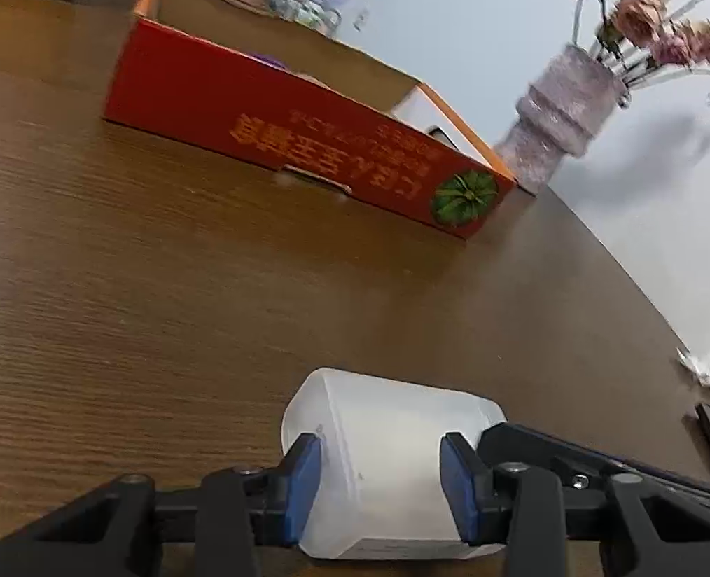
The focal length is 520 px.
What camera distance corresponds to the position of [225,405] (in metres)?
0.189

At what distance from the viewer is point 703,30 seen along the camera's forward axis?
0.530 meters

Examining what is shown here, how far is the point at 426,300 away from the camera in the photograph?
33.1 centimetres

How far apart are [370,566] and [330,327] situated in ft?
0.404

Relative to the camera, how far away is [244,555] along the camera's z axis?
0.227ft

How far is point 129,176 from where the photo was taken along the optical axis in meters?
0.261

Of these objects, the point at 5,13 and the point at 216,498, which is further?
the point at 5,13

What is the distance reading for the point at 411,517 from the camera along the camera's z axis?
5.49 inches

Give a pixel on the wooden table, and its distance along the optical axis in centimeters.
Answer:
(36, 271), 18.2 centimeters

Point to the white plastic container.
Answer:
[390,466]

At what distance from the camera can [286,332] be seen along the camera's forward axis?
0.237 meters

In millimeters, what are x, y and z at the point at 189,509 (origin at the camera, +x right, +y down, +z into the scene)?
(-32, 42, 90)

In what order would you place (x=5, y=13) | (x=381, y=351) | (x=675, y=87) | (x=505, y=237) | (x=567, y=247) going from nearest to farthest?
(x=381, y=351)
(x=5, y=13)
(x=505, y=237)
(x=567, y=247)
(x=675, y=87)

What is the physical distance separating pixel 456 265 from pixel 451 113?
205mm

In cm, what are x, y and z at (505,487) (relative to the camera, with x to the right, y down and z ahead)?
(3.1, 4.1, 10.0)

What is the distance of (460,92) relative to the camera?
51.10 inches

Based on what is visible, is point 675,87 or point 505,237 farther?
point 675,87

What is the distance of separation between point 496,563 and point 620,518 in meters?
0.133

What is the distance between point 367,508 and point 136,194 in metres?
0.200
